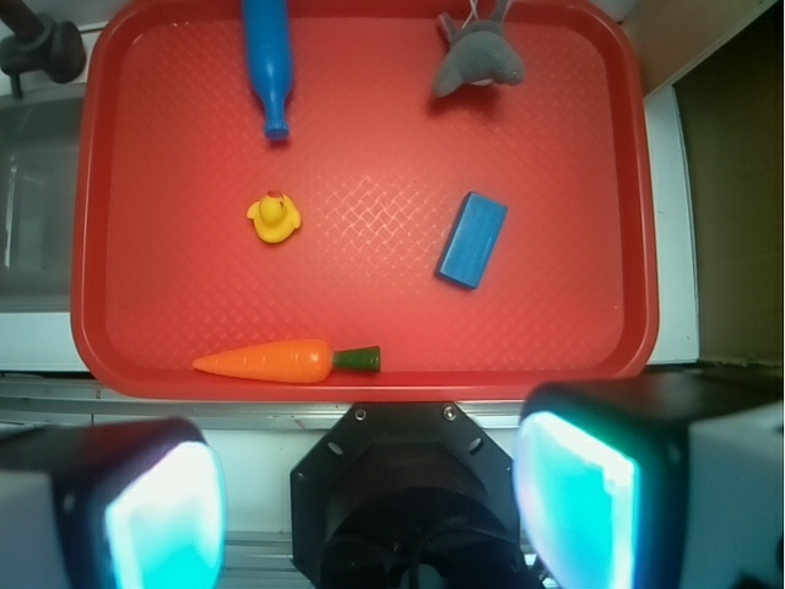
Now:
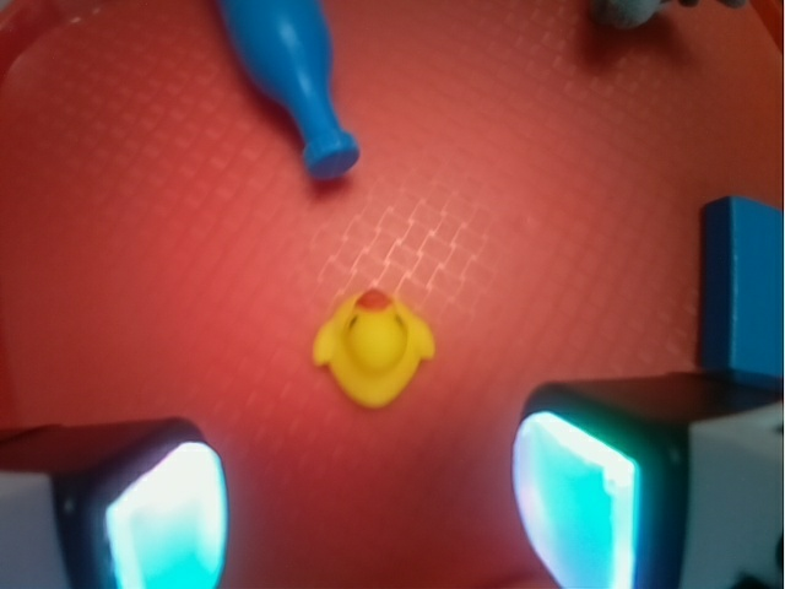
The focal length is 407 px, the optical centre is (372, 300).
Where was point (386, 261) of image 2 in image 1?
[293, 184]
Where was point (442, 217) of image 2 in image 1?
[326, 171]
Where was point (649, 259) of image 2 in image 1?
[425, 217]
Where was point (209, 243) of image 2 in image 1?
[215, 157]
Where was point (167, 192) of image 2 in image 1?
[202, 128]
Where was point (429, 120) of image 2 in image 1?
[336, 123]
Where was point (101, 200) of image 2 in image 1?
[170, 124]
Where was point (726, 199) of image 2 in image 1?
[471, 192]
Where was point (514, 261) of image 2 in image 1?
[355, 201]
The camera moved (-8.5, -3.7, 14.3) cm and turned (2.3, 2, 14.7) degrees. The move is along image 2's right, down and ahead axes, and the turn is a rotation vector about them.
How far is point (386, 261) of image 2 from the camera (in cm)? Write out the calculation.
In image 1: (293, 184)
Lens distortion: small
Corrected for the turn = (293, 184) rotated by (-2.3, -2, -14.7) degrees = (254, 226)
Disparity in x = 254 - 386 = -132 px
Pixels from centre = 254 - 372 = -118 px
Depth = (focal length * move right - pixels from centre * move ahead) / disparity = (407 * (-8.5) - (-118) * 14.3) / (-132) = (-3459.5 - (-1687.4)) / (-132) = -1772.1 / (-132) = 13.4 cm
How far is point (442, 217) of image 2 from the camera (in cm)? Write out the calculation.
In image 1: (326, 171)
Lens distortion: small
Corrected for the turn = (326, 171) rotated by (-2.3, -2, -14.7) degrees = (283, 205)
Disparity in x = 283 - 442 = -159 px
Pixels from centre = 283 - 372 = -89 px
Depth = (focal length * move right - pixels from centre * move ahead) / disparity = (407 * (-8.5) - (-89) * 14.3) / (-159) = (-3459.5 - (-1272.7)) / (-159) = -2186.8 / (-159) = 13.8 cm
